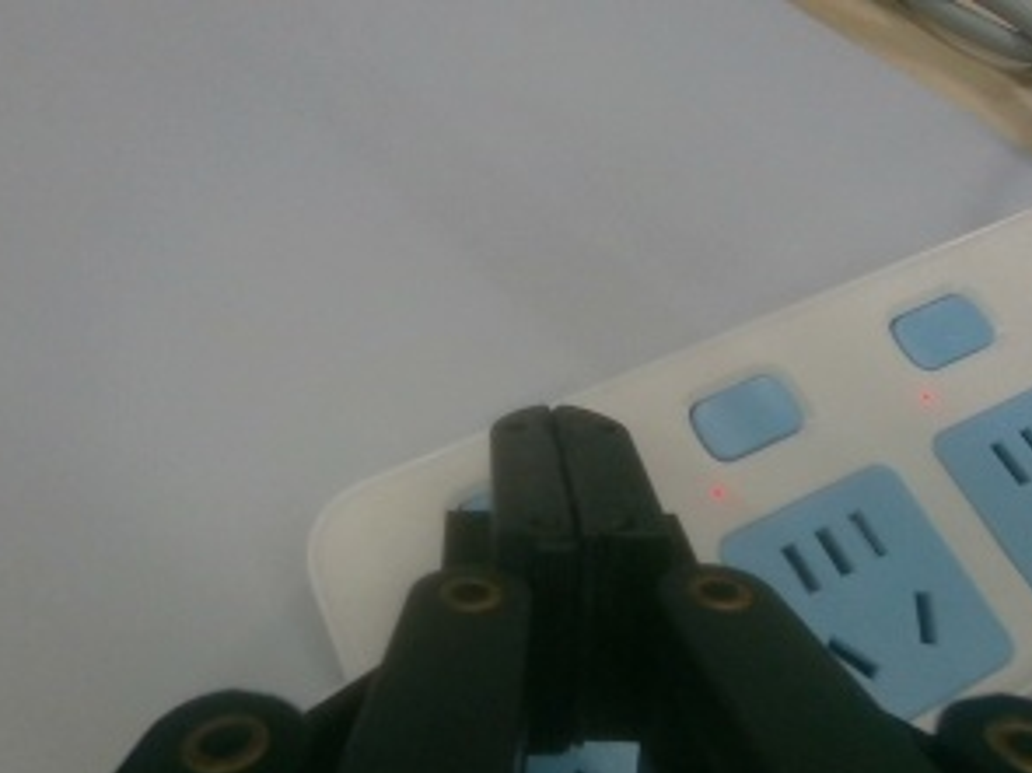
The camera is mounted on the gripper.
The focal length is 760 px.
The blue switch @ (942, 330): how wide, in centimeters?
Answer:
About 1.1 centimeters.
Checking: how far is the power strip from my camera right now, in centimeters?
Answer:
About 12.5 centimeters.
Estimate how far from the lens the blue switch @ (942, 330) is. [centimeters]
Answer:
About 13.5 centimeters.
